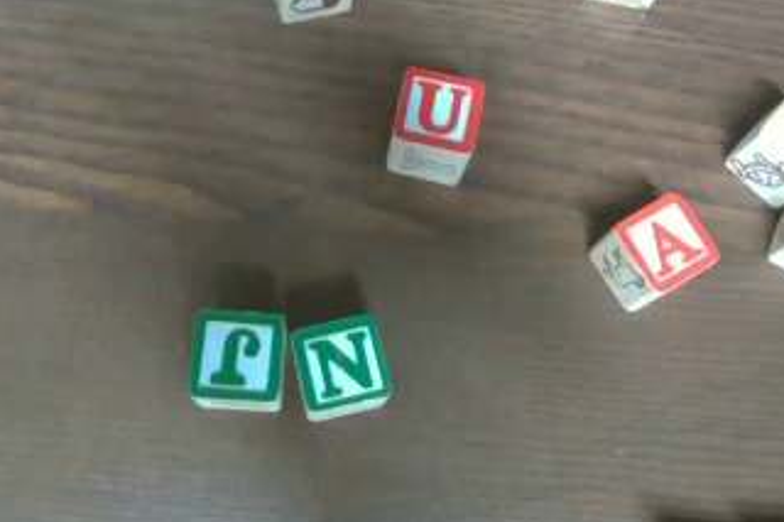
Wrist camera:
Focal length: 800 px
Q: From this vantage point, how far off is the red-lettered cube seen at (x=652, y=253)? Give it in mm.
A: Approximately 285 millimeters
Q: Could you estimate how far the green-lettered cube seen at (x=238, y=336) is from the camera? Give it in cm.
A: Approximately 26.8 centimeters
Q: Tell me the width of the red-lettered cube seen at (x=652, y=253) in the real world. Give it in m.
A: Approximately 0.038 meters
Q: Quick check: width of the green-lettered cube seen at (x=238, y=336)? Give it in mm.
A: Approximately 30 millimeters
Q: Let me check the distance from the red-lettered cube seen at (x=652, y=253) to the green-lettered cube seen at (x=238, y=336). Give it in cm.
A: Approximately 14.9 centimeters
